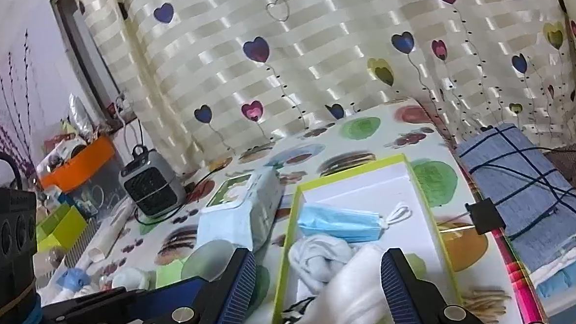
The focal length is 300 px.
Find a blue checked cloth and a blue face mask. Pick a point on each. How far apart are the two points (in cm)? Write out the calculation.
Blue checked cloth: pixel (567, 223), depth ≈ 39.1 cm
Blue face mask: pixel (351, 226), depth ≈ 29.9 cm
Gap in the image plane ≈ 41.6 cm
Depth gap = 39.1 − 29.9 = 9.2 cm
Total distance = √(gap in the image plane² + depth gap²) = √(41.6² + 9.2²) = 42.6 cm
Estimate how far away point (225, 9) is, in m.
0.578
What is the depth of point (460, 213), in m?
0.300
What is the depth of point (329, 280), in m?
0.220
